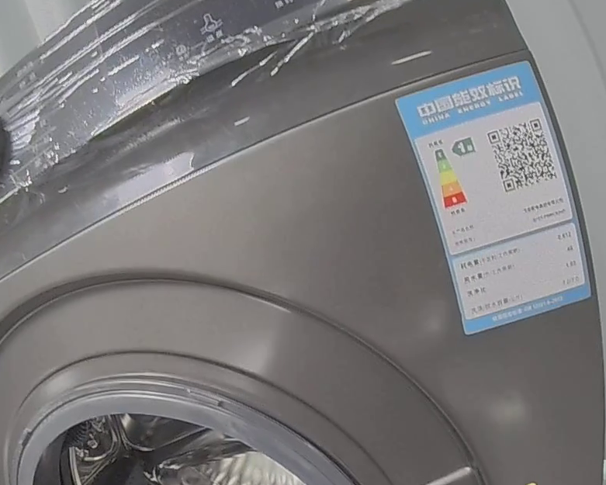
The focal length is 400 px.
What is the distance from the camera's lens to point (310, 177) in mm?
193

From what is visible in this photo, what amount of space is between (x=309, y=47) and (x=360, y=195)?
0.230 ft

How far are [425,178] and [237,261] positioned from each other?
0.10 metres

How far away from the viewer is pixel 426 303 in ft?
0.63

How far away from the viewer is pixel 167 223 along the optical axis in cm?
20.1

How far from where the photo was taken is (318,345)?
20.4 cm

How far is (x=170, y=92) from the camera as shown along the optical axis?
188 mm

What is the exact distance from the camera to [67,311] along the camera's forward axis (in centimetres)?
22.2

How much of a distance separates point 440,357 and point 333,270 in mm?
67

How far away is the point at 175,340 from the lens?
21.7cm

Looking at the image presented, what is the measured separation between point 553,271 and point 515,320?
0.03 meters

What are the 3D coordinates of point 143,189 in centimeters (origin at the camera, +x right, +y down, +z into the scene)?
(-8.0, -3.0, 20.1)

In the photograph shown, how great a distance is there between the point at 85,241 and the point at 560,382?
0.26m

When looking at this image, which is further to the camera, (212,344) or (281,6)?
(212,344)

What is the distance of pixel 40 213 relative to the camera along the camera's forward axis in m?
0.21

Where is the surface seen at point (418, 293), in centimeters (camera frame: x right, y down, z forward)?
(5.5, 2.2, 19.2)

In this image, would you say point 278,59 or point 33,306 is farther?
point 33,306

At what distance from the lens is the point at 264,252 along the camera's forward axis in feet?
0.65

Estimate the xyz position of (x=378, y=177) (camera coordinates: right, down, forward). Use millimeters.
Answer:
(34, -30, 190)

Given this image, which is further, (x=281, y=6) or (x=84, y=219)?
(x=84, y=219)

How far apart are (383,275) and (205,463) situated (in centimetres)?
50.8
